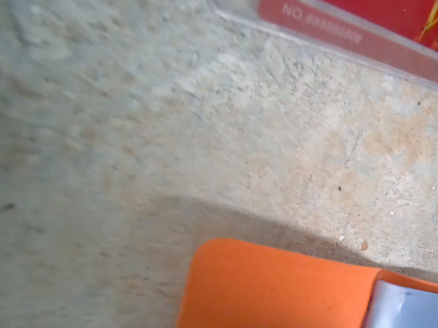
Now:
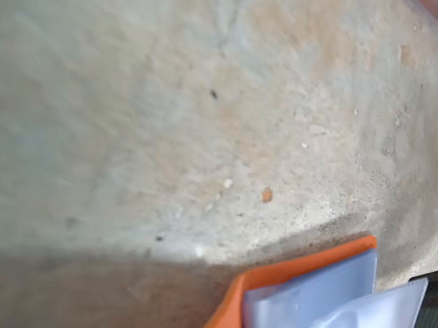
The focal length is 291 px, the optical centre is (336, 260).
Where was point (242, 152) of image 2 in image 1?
[351, 219]
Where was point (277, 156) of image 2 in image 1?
[372, 221]
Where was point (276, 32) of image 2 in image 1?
[378, 148]
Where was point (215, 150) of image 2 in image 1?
[337, 219]
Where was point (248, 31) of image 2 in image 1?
[362, 151]
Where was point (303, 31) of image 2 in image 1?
[396, 143]
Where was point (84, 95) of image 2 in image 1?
[283, 196]
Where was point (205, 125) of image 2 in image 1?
[333, 206]
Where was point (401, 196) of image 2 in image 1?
out of view
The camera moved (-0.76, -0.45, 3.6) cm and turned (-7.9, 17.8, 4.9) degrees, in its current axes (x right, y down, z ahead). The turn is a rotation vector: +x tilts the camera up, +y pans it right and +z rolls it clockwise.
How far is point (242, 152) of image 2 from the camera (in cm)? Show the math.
Match in image 1: (351, 219)
Lens distortion: small, but non-square pixels can throw off triangulation
Depth by eye ≈ 7.0 cm
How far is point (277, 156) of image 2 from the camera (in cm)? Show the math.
Match in image 1: (372, 221)
Lens distortion: small, but non-square pixels can throw off triangulation
Depth by eye ≈ 7.8 cm
